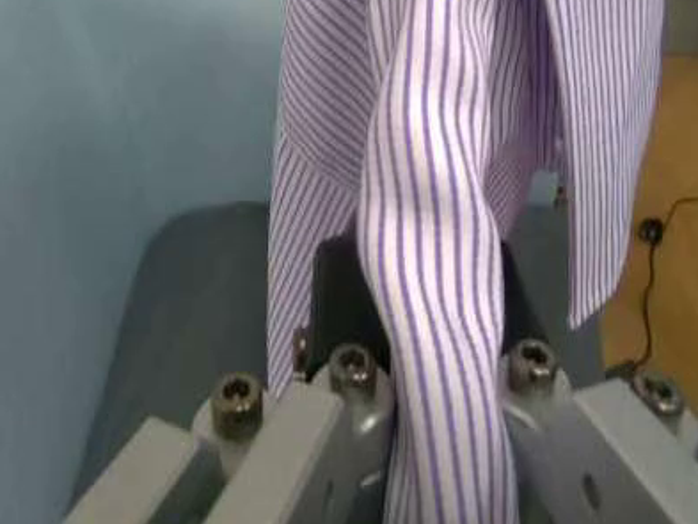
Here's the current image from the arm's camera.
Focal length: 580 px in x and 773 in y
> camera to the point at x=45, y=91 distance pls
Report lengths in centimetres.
61.0 cm
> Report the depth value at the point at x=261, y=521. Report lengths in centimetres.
6.9 cm
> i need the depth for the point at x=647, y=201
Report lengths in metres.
1.319 m
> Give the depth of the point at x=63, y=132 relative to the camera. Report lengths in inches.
25.2 in
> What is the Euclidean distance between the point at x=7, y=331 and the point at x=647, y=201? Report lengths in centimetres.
128.0 cm
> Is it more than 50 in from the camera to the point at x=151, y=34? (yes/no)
No
